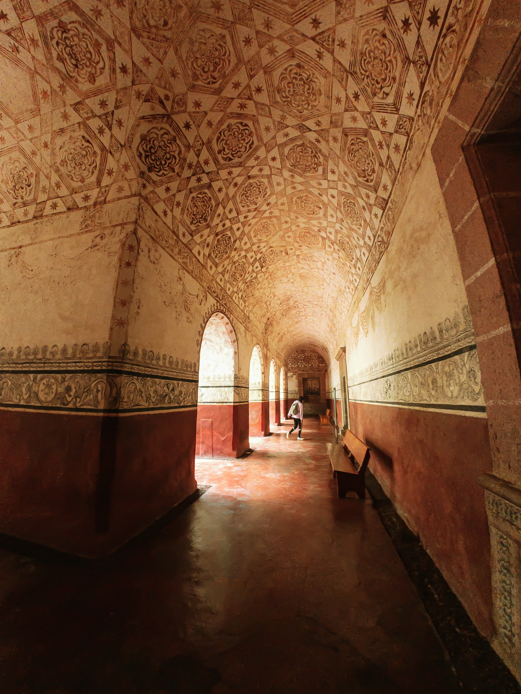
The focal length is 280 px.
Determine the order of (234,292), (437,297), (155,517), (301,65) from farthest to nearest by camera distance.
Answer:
(234,292) → (155,517) → (301,65) → (437,297)

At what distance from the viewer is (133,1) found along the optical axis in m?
2.24

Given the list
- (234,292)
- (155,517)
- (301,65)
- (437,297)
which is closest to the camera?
(437,297)

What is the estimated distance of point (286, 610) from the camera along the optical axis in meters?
1.83

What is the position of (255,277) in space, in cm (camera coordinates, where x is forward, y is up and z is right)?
(648, 160, -11)

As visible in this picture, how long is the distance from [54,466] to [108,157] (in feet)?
10.6

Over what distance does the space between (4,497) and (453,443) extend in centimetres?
405

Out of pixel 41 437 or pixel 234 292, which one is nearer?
pixel 41 437

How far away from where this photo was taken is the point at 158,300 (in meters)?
3.42

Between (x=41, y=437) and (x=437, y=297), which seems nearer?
(x=437, y=297)

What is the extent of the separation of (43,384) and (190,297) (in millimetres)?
2098

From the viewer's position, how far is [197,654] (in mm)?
1515

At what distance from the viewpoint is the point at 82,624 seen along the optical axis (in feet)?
5.67

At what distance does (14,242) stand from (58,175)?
1.03 m

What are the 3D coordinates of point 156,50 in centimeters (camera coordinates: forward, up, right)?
(252, 265, -93)

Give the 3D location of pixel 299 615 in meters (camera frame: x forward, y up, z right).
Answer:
(1.78, -1.70, 0.24)

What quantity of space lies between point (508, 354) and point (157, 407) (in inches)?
124

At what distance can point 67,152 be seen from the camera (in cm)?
310

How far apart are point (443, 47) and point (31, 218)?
436 cm

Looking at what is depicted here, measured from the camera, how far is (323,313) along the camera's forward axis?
31.4 feet

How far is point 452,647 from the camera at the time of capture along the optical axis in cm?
150

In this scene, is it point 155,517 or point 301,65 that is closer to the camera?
point 301,65

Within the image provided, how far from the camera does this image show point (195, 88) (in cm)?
283
